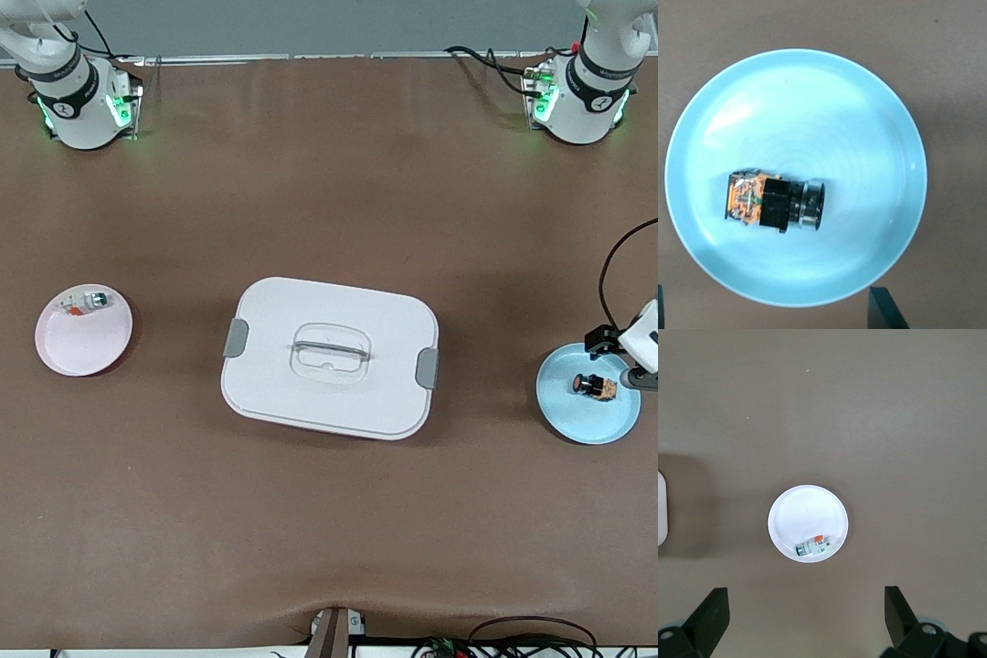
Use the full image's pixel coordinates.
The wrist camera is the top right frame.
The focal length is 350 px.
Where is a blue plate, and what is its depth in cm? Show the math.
Position in the image: (875, 107)
Edges: (664, 178), (926, 178)
Size in pixels = 926 − 664 = 262 px
Actual size ≈ 18.6 cm
Depth = focal length × actual size ÷ size in pixels = 350 × 18.6 ÷ 262 = 24.8 cm
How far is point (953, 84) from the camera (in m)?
0.253
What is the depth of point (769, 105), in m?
0.252
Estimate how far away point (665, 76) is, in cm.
25.9
